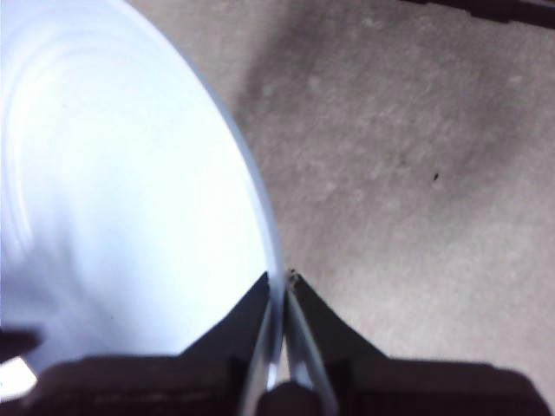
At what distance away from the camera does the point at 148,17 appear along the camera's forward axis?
14.14 inches

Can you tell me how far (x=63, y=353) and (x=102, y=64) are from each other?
0.496ft

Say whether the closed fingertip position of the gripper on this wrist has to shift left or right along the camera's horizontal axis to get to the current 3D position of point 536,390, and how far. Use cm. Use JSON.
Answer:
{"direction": "right", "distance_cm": 3.6}

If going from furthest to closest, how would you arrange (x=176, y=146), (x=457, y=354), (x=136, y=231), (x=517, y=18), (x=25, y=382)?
(x=25, y=382)
(x=457, y=354)
(x=517, y=18)
(x=136, y=231)
(x=176, y=146)

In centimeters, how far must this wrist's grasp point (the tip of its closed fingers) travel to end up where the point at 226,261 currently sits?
3.3

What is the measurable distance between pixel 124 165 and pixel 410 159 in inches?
7.50

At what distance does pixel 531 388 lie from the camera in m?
0.056

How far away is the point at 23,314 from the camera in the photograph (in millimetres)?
216

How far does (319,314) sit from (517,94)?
22.7 centimetres

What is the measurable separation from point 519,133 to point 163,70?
220 millimetres

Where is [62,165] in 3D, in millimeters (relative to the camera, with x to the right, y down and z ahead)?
(-110, -20, 195)

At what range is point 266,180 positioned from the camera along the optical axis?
0.323 meters

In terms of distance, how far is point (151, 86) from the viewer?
0.504ft

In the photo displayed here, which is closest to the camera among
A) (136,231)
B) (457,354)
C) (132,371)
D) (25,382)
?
(132,371)

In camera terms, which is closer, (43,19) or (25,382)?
(43,19)

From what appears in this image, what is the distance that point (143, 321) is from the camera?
0.191 metres

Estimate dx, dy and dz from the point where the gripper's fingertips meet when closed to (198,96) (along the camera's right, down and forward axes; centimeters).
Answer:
(-3.1, -6.6, 0.8)

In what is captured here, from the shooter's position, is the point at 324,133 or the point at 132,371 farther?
the point at 324,133

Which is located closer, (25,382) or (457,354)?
(457,354)

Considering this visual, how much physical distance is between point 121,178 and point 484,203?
22.3 centimetres

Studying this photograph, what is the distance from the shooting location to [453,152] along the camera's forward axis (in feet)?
0.874

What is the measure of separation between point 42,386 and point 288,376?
238 mm

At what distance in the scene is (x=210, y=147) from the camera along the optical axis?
0.149 metres

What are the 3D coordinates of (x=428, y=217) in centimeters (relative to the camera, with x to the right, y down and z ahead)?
(10.1, 0.8, 27.5)

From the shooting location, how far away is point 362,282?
11.70 inches

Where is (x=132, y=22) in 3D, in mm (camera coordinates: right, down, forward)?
(-56, -68, 144)

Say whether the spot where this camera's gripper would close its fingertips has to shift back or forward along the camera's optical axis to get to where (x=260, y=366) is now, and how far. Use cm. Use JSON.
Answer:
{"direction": "back", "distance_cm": 4.1}
